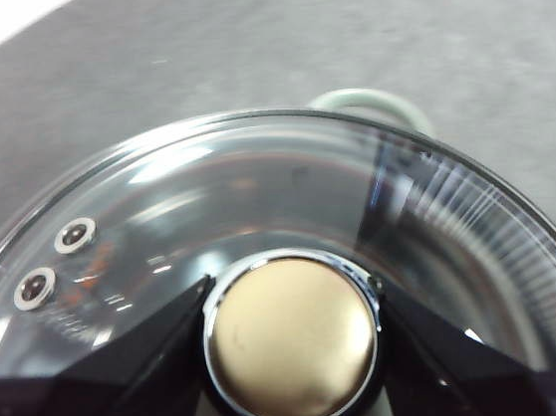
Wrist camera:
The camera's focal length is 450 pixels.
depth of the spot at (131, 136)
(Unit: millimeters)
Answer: It's roughly 380 millimeters from the lens.
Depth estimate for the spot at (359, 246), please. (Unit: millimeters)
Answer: Roughly 196 millimeters from the viewpoint.
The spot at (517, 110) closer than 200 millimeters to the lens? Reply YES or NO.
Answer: NO
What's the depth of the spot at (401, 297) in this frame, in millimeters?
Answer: It's roughly 113 millimeters from the lens.
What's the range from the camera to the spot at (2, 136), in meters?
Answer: 0.380 meters from the camera.
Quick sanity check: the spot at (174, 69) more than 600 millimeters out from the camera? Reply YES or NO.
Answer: NO
